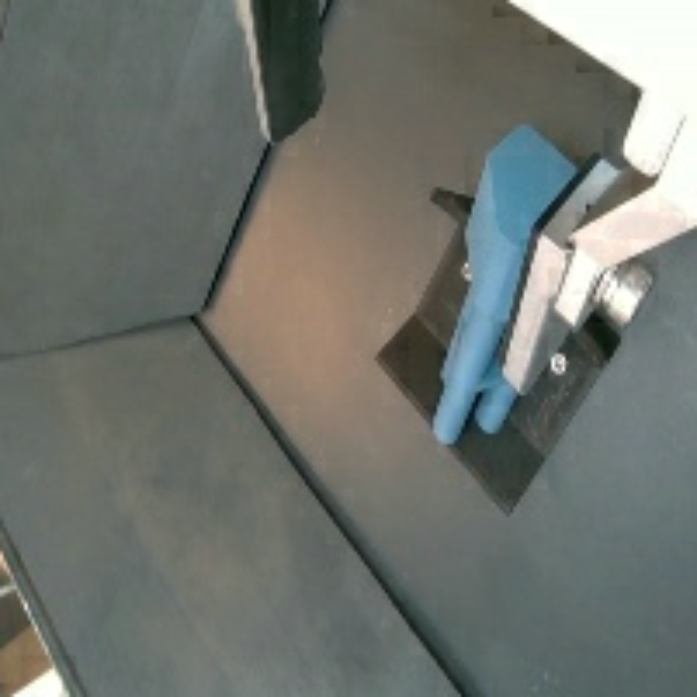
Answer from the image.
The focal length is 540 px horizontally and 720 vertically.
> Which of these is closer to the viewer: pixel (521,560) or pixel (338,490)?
Pixel (521,560)
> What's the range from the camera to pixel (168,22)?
41.1 cm
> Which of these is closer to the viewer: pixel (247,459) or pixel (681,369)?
Pixel (681,369)
